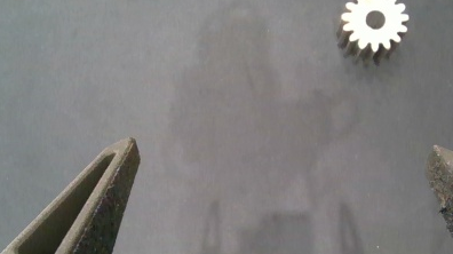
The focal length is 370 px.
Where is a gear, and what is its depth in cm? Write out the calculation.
Pixel: (372, 29)
Edges: (343, 12), (401, 38)
Span in pixels = √((401 − 343)² + (38 − 12)²) = 64 px
True span ≈ 4.9 cm
Distance from the camera = focal length × true span / span in pixels = 370 × 4.9 / 64 = 28.3 cm
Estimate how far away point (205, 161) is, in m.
0.318
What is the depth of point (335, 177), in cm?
31.0
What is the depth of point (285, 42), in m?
0.324
